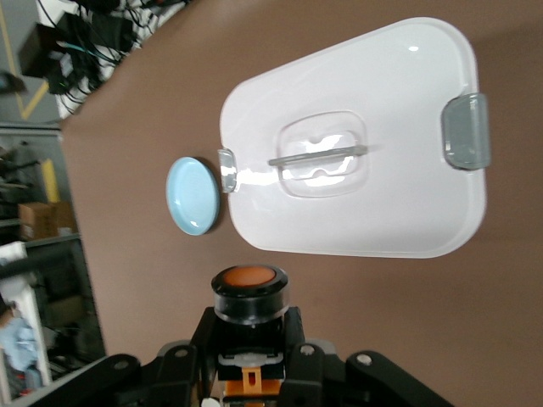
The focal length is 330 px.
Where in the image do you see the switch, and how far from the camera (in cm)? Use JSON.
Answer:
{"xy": [250, 296], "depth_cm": 13.0}

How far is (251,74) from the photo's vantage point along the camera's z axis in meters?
0.63

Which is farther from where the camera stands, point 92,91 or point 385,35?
point 92,91

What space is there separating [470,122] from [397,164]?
0.243 ft

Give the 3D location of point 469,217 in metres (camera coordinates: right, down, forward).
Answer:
(0.182, 0.012, 0.303)

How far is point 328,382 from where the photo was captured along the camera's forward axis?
0.345 feet

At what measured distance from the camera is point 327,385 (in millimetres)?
105

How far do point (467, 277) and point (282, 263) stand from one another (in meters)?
0.32

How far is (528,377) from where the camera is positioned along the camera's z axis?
1.364 ft

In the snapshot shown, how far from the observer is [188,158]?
758mm

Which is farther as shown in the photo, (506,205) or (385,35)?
(506,205)

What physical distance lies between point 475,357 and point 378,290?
0.503 ft

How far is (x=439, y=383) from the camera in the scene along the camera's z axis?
487 mm

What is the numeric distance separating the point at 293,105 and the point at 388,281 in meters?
0.31

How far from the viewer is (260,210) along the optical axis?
0.47 m

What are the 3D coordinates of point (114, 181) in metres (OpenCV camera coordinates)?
(-0.509, -0.076, 1.044)

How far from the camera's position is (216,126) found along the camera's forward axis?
0.71 metres

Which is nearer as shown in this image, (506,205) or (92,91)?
(506,205)
